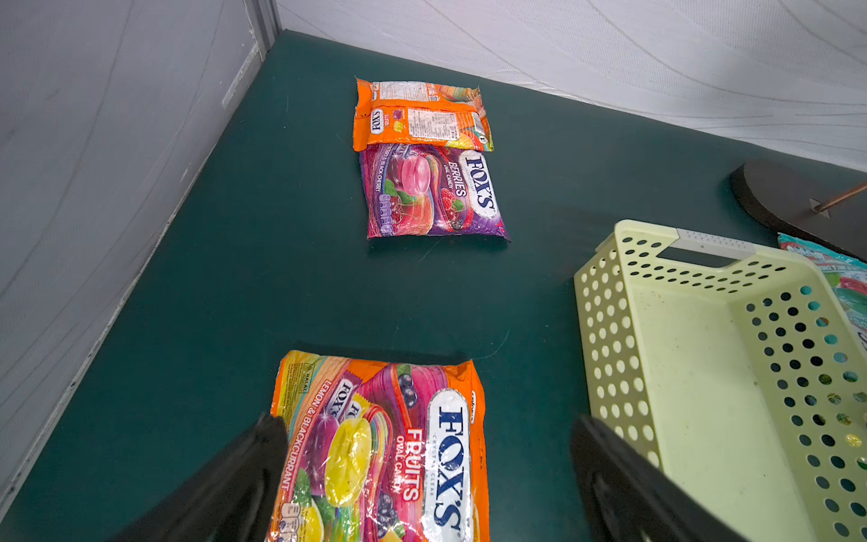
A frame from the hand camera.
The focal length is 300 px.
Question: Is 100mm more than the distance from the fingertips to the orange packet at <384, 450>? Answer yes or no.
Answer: no

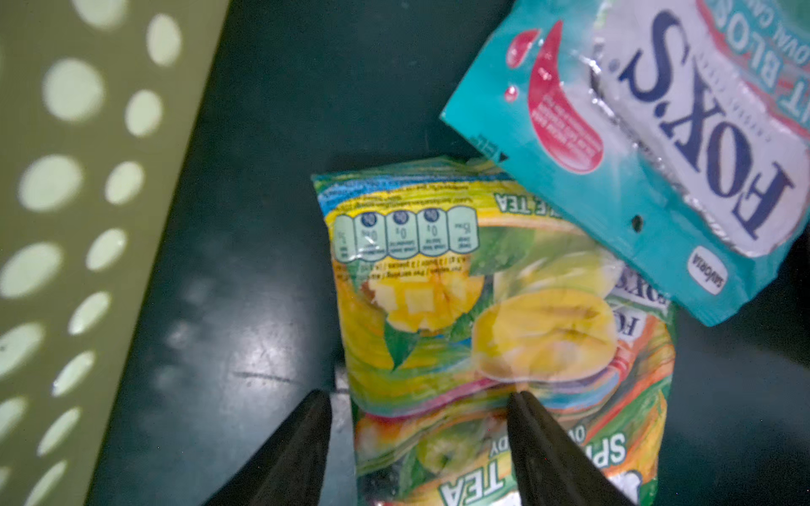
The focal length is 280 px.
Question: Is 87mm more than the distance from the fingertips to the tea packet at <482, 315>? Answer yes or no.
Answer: yes

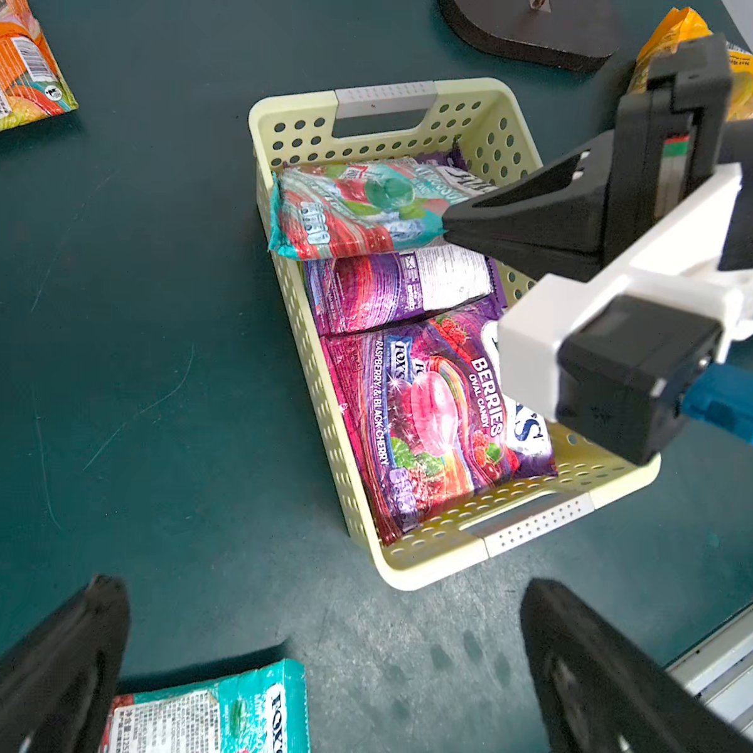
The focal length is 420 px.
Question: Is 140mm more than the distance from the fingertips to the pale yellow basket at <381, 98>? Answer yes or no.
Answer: no

